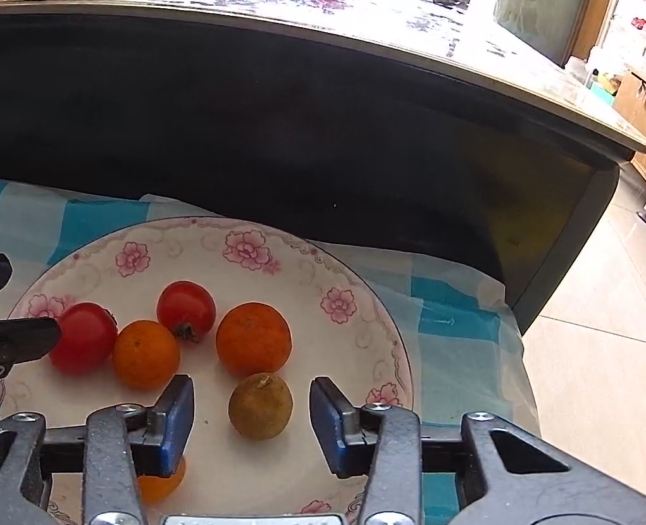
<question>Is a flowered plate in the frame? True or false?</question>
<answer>True.</answer>
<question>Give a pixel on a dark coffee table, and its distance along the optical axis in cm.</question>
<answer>(x=254, y=93), 23 cm</answer>
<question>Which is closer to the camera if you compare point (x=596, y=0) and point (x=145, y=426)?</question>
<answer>Point (x=145, y=426).</answer>
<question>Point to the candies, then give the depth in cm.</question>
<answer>Not visible.</answer>
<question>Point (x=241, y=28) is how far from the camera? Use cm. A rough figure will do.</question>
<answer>20 cm.</answer>
